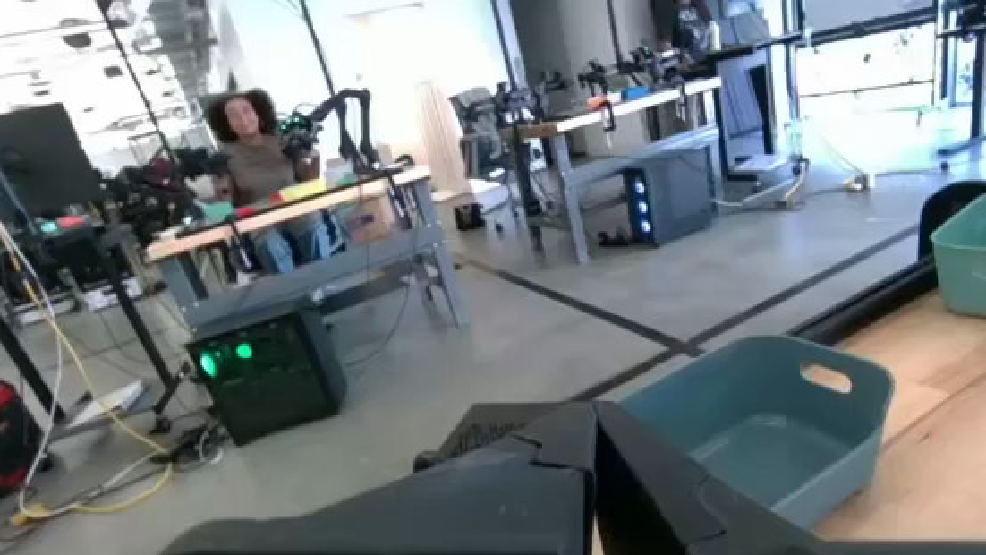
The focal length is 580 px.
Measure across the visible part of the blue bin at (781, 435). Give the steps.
Physical size ≈ 11.1 cm
Edges: (694, 362), (874, 466)
Size in pixels = √((874 − 694)² + (466 − 362)²) = 208 px
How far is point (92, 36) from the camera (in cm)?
418.7
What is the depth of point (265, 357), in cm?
235.6
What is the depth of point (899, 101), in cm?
447.7
